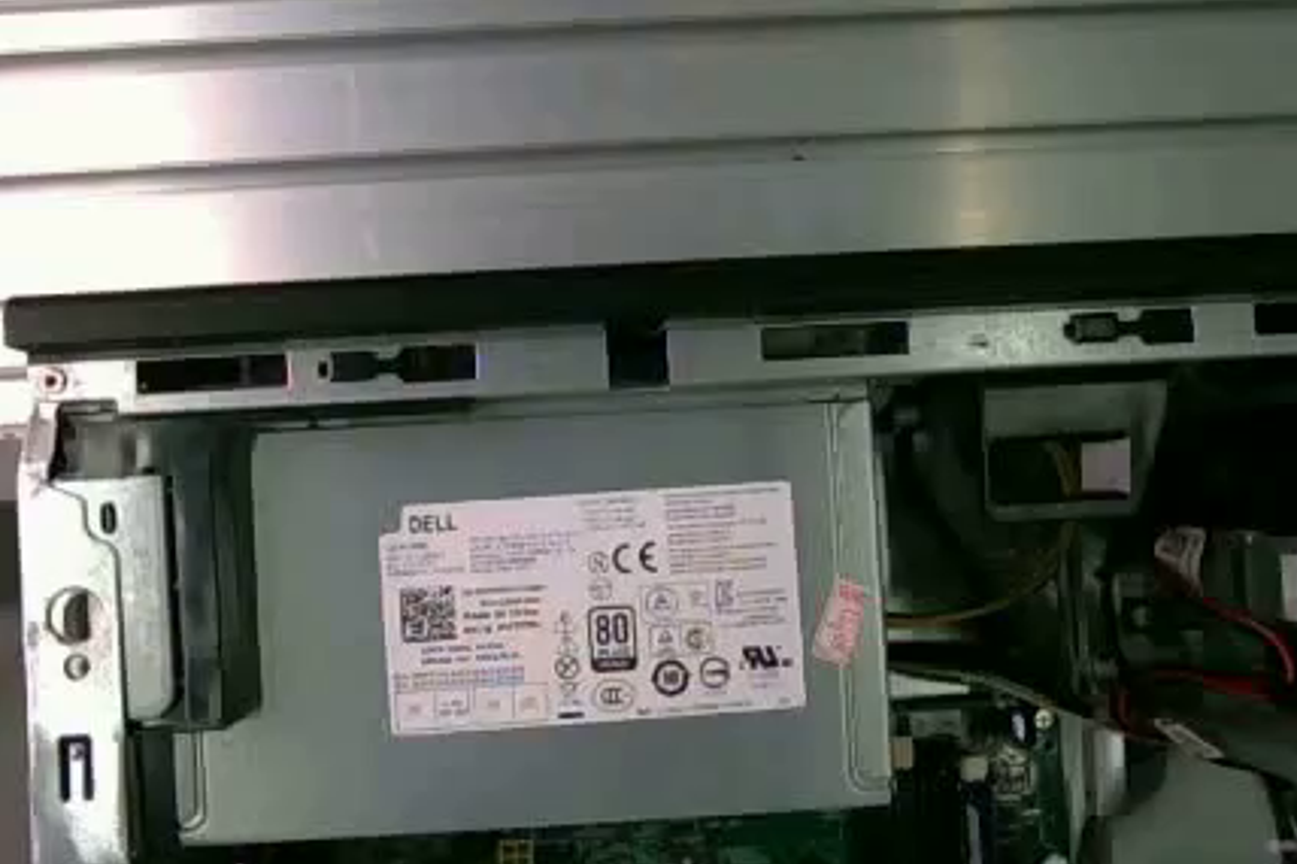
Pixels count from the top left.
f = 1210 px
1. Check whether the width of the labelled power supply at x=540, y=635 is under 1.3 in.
no
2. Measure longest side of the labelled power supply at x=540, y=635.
approximately 4.2 in
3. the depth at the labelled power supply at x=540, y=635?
approximately 8.8 in
